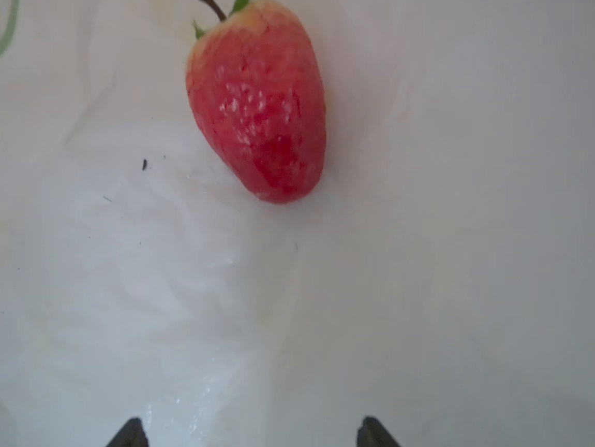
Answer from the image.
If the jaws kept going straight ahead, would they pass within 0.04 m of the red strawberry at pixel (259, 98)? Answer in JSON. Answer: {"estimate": false}
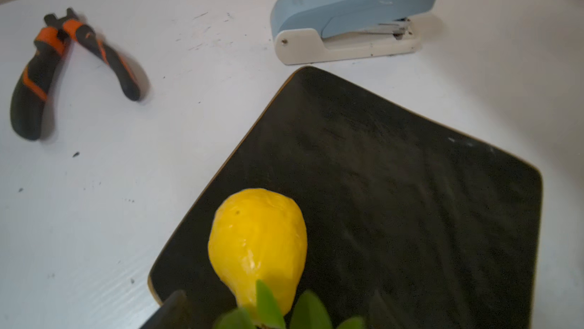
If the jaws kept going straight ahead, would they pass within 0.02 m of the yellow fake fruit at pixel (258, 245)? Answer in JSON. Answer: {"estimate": true}
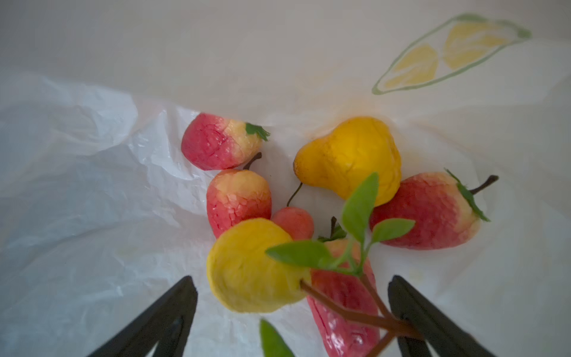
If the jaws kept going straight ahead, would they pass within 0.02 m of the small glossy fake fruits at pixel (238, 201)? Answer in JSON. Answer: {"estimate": false}
